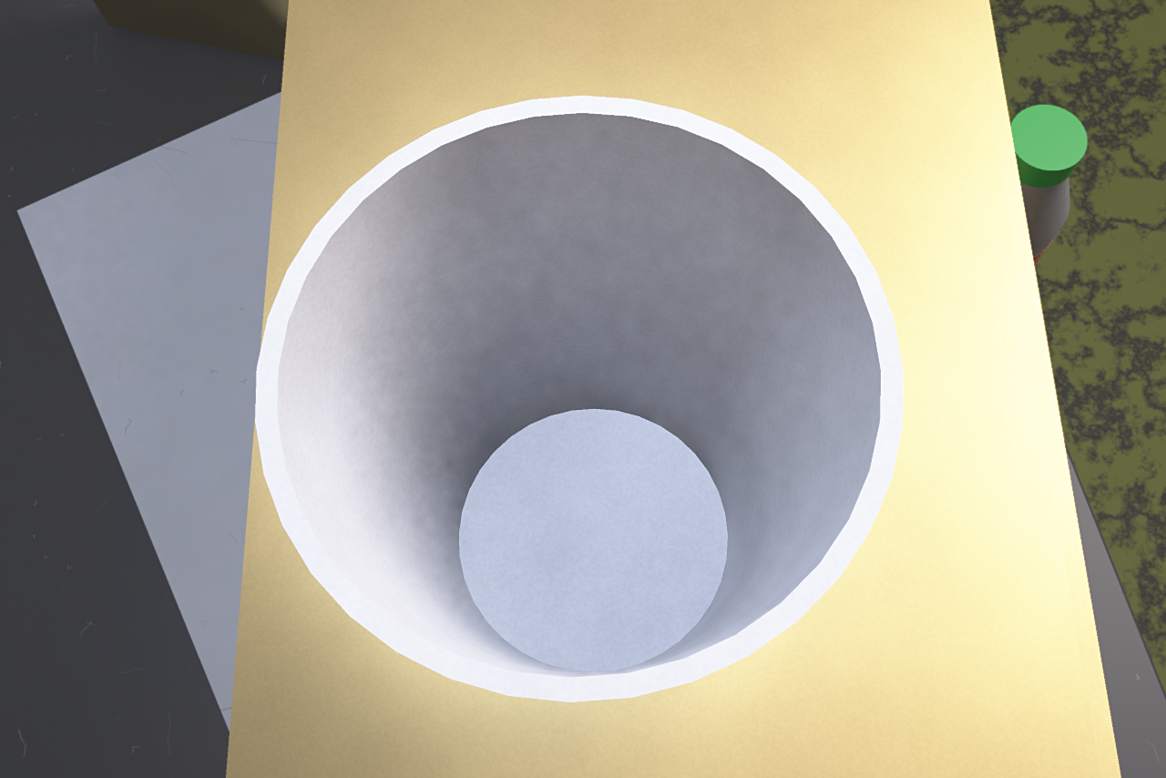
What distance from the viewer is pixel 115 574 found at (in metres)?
0.579

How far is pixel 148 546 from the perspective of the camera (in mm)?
584

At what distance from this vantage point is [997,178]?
28.4cm

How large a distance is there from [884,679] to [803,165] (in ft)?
0.392

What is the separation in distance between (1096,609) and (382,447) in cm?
45.3

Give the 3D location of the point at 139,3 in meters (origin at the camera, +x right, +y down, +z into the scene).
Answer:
(-0.241, -0.210, 0.660)

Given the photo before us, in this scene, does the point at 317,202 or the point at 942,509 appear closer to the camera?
the point at 942,509

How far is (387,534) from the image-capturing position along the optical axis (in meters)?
0.202

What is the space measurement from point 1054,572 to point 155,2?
577 millimetres

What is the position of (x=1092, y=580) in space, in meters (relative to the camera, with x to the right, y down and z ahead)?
(0.237, 0.089, 0.564)

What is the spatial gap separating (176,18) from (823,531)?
60.1cm

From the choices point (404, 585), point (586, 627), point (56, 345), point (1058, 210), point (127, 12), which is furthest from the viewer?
point (127, 12)

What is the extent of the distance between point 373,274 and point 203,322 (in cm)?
46.5

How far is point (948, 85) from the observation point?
0.294 meters

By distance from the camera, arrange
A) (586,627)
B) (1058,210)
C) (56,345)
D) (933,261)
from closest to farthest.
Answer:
(586,627), (933,261), (1058,210), (56,345)

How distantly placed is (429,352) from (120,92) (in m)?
0.541

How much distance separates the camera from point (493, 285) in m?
0.214

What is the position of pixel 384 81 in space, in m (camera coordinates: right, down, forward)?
(-0.049, -0.076, 0.299)

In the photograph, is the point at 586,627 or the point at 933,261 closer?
the point at 586,627

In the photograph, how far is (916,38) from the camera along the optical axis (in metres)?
0.299

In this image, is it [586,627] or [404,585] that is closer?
[404,585]

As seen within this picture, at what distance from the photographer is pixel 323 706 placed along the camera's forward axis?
0.246 metres

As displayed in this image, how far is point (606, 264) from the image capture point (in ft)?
0.704
